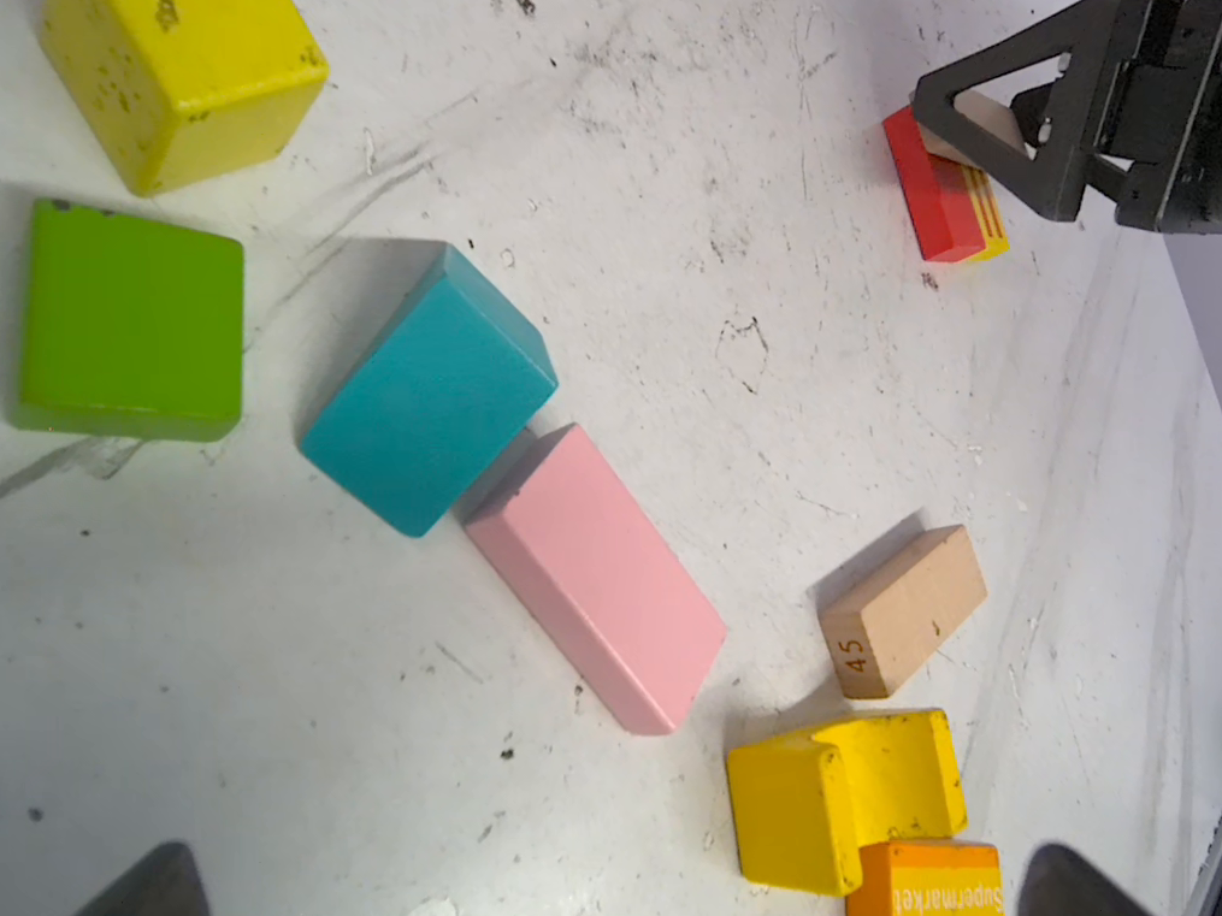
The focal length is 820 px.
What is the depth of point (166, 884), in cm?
8.8
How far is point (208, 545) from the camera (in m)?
0.138
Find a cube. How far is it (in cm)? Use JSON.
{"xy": [188, 58], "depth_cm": 12.5}
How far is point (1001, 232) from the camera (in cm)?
36.4
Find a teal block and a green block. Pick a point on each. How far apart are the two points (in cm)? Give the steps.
Teal block: at (453, 378), depth ≈ 15.2 cm
Green block: at (131, 308), depth ≈ 12.5 cm
Difference in the image plane ≈ 4.4 cm
Depth difference = 15.2 - 12.5 = 2.7 cm
Total distance = sqrt(difference in the image plane^2 + depth difference^2) = sqrt(4.4^2 + 2.7^2) = 5.2 cm
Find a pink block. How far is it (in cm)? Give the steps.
Position in the image: (565, 535)
Opposite edges: (516, 470), (695, 694)
Apparent size = sqrt((695 - 516)^2 + (694 - 470)^2) = 287 px
Actual size ≈ 6.2 cm
Depth = focal length * actual size / apparent size = 820 * 6.2 / 287 = 17.7 cm
